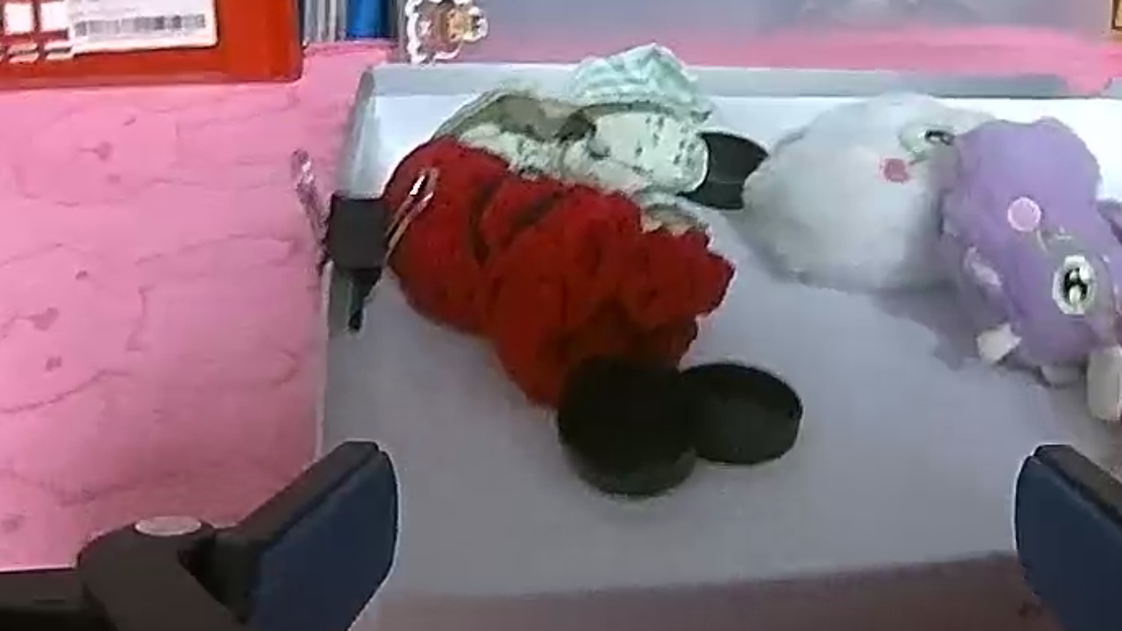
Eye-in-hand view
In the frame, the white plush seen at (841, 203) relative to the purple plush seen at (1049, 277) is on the left.
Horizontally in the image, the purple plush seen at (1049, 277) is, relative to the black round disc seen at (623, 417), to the right.
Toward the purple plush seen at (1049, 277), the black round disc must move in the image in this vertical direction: up.
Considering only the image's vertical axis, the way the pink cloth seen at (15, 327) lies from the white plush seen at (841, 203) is down.
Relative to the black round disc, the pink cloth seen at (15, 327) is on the left in the image.
